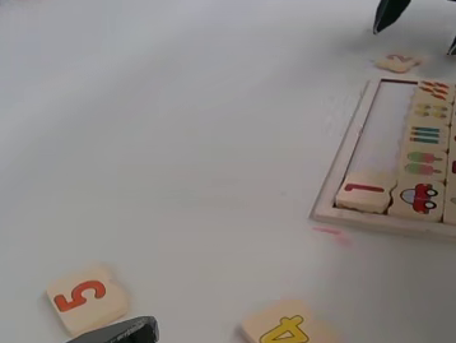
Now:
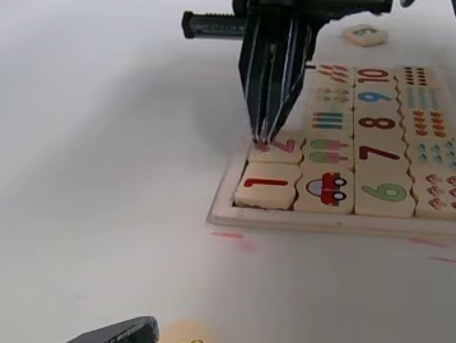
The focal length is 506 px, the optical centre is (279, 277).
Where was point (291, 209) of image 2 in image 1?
[385, 214]
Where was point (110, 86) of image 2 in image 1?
[230, 92]
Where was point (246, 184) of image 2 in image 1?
[346, 188]
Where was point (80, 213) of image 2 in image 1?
[204, 203]
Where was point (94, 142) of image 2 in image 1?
[216, 142]
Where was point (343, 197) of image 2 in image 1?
[433, 206]
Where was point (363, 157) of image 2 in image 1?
[455, 171]
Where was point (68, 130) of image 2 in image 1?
[194, 131]
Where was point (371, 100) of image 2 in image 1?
out of view
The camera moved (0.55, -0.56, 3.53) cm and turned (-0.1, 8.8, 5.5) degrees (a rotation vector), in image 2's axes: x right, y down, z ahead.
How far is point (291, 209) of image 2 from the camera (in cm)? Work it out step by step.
Same point in image 1: (385, 214)
Lens distortion: small
Corrected for the turn = (385, 214) rotated by (0.1, -8.8, -5.5) degrees = (300, 208)
Shift in x = 300 − 291 = 9 px, too small to triangulate
Depth ≈ 24.3 cm
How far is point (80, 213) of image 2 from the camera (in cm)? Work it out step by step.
Same point in image 1: (204, 203)
Lens distortion: small
Corrected for the turn = (204, 203) rotated by (0.1, -8.8, -5.5) degrees = (115, 211)
Shift in x = 115 − 80 = 35 px
Pixels from centre = 115 − 279 = -164 px
Depth = (focal length × move right − pixels from centre × move ahead) ÷ shift = (506 × 0.55 − (-164) × 3.53) ÷ 35 = (278.3 − (-578.92)) ÷ 35 = 857.22 ÷ 35 = 24.5 cm
